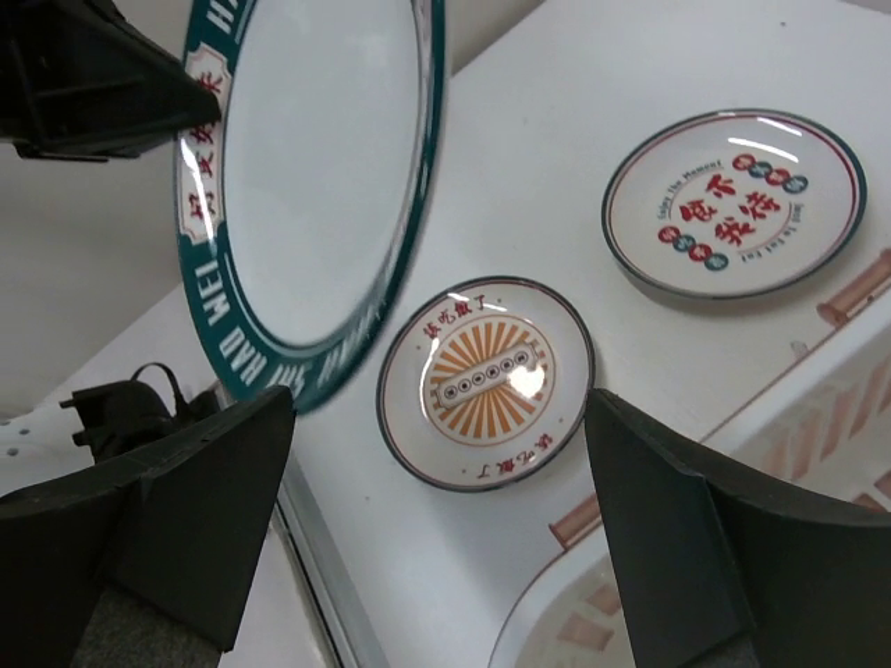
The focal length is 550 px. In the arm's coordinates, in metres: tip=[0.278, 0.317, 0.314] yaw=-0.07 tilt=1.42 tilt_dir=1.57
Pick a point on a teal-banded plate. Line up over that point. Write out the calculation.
Teal-banded plate: at (304, 191)
Going straight down, the gripper lands at: (567, 515)
Gap right in the image ≈ -0.059 m
Gap up in the image ≈ 0.098 m
Image right, in the arm's axes = (cos(yaw), sin(yaw)) = (cos(-0.07), sin(-0.07)) = (0.998, -0.070)
Image up, in the arm's axes = (-sin(yaw), cos(yaw)) = (0.070, 0.998)
Move = gap right × image right + gap up × image up = -0.059 × (0.998, -0.070) + 0.098 × (0.070, 0.998) = (-0.052, 0.102) m
Target = tip + move = (0.278, 0.317) + (-0.052, 0.102) = (0.226, 0.419) m
Length of the move = √((-0.052)² + 0.102²) = 0.114 m
Lined up before the move (within 0.02 m)? 0.114 ≥ 0.02, so no
